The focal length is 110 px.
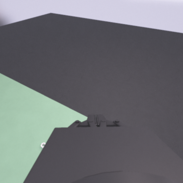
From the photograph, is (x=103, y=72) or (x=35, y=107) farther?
(x=103, y=72)

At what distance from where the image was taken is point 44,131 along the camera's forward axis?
17.96 inches

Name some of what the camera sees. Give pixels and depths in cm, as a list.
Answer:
- nut (42, 144): 41.5 cm

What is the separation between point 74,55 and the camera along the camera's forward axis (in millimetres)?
2292

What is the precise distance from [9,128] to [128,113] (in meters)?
1.182

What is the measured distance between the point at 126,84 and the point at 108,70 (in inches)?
16.68

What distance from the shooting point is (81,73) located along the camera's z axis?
6.135 feet

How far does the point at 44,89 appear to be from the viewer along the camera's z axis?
1596mm

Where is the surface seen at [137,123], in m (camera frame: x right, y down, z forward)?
(0.504, 0.348, 1.258)

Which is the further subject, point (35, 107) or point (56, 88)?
point (56, 88)

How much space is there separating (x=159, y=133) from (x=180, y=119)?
1.163ft

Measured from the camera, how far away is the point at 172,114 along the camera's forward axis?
134.9 cm

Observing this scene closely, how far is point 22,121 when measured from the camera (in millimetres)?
483

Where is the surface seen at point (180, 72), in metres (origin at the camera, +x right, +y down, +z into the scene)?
(1.517, -0.324, 1.952)

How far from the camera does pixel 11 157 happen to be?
386 mm

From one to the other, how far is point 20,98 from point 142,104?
1.346m

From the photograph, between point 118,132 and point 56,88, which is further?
point 56,88

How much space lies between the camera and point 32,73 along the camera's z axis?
1.841 metres
